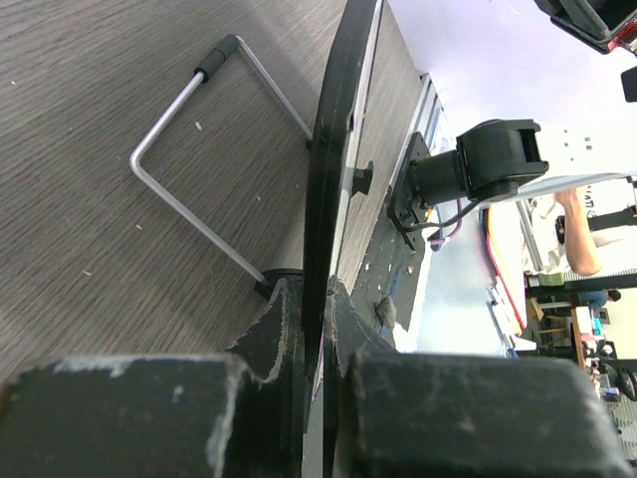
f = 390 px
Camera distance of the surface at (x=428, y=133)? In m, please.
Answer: 0.637 meters
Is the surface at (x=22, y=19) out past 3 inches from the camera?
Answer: Yes
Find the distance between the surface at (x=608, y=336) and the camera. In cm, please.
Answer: 284.1 centimeters
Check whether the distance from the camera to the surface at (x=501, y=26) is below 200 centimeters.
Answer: Yes
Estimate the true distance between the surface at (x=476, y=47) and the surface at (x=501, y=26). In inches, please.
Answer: 1.8 inches
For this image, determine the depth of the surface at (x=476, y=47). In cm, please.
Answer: 64.7 centimeters
